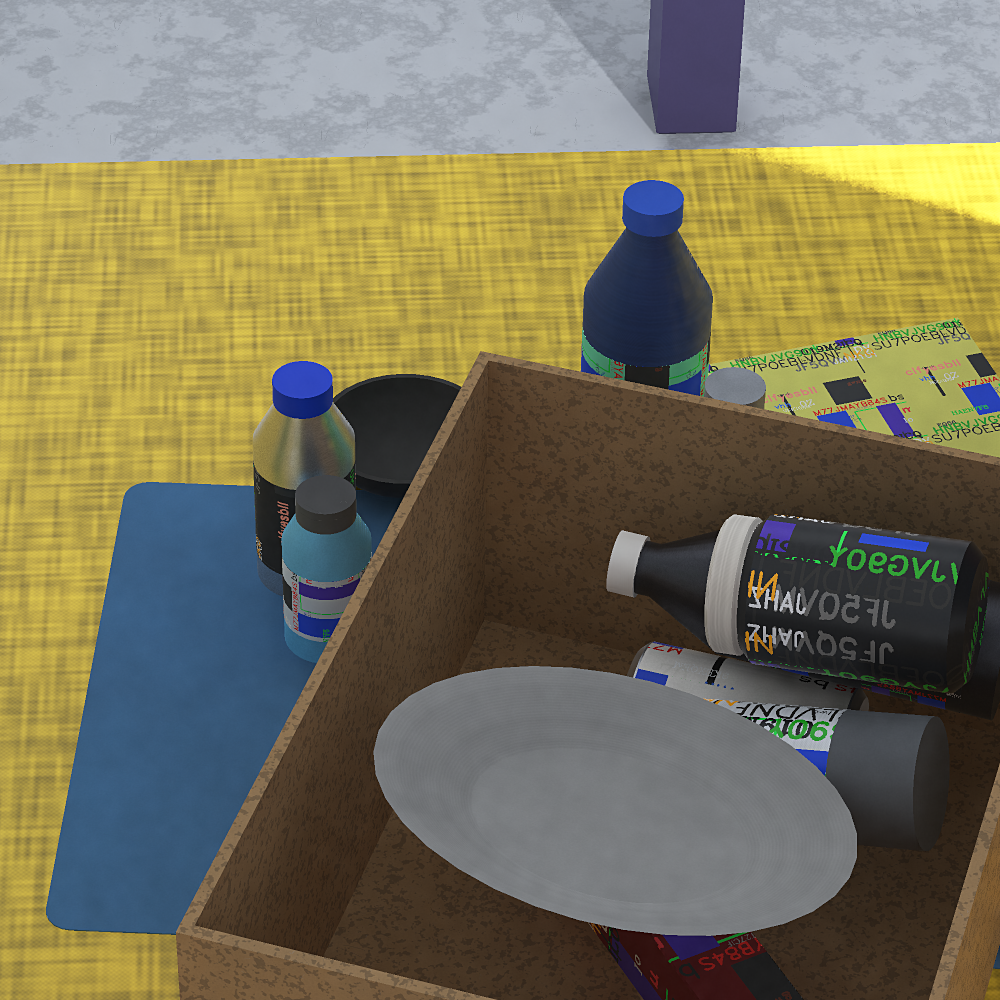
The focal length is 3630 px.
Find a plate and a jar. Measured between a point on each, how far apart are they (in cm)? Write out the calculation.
Plate: at (615, 800), depth ≈ 156.3 cm
Jar: at (847, 601), depth ≈ 160.7 cm
Difference in the image plane ≈ 13.4 cm
Depth difference = 160.7 - 156.3 = 4.4 cm
Distance = sqrt(difference in the image plane^2 + depth difference^2) = sqrt(13.4^2 + 4.4^2) = 14.1 cm
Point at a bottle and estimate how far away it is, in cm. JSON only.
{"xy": [321, 562], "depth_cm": 177.9}
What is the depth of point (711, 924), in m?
1.466
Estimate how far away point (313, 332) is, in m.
2.031
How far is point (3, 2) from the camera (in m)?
3.412
